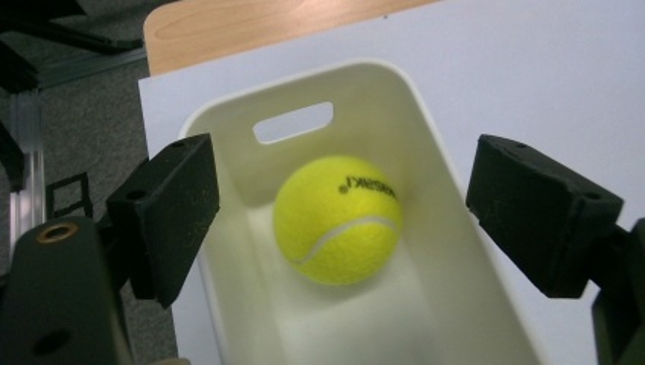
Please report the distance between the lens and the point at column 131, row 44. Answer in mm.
1105 mm
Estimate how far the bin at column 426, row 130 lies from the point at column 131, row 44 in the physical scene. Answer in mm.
1270 mm
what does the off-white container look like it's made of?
it looks like it's made of smooth molded plastic.
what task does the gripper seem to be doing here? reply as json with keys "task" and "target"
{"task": "picking up or placing an object in a container", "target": "tennis ball"}
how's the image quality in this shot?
it's a bit soft and grainy with dim indoor lighting, but the main things are still easy to make out.
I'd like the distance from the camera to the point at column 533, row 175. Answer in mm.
77 mm
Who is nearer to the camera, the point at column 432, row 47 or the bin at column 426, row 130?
the bin at column 426, row 130
